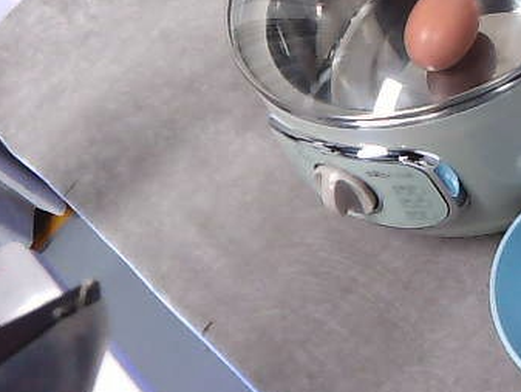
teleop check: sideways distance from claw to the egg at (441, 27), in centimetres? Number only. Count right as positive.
5.3
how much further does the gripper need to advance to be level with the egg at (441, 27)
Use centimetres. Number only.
29.9
